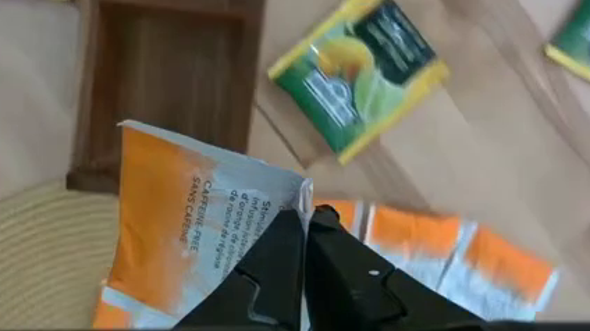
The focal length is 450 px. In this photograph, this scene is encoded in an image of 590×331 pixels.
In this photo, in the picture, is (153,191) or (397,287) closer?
(397,287)

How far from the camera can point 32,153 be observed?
0.241m

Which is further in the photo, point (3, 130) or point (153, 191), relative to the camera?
point (3, 130)

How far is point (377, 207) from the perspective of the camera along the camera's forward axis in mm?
256

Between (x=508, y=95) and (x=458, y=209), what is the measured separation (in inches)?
2.70

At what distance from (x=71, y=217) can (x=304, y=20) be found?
0.553 feet

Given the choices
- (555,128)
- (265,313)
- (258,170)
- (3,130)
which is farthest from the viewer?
(555,128)

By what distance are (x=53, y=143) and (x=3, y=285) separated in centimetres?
9.0

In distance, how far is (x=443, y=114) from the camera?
10.02 inches

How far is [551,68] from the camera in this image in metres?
0.255

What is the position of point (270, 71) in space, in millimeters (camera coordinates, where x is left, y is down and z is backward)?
(13, -50, -239)

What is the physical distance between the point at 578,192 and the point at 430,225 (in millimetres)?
89

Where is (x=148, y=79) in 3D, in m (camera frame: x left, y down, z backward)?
(0.077, -0.045, -0.231)

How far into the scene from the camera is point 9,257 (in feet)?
0.817

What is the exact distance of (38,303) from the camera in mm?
255

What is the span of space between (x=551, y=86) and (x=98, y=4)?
0.237 metres

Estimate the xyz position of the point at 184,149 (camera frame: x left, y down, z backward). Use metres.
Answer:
(0.027, -0.004, -0.109)

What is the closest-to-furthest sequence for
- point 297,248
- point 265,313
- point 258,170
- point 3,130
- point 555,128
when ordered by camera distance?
point 265,313 → point 297,248 → point 258,170 → point 3,130 → point 555,128

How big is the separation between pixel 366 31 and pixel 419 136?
6.5cm

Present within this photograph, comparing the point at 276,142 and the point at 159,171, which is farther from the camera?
the point at 276,142

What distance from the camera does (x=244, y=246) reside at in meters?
0.113

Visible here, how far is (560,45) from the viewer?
9.90 inches

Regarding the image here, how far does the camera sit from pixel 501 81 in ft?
0.833
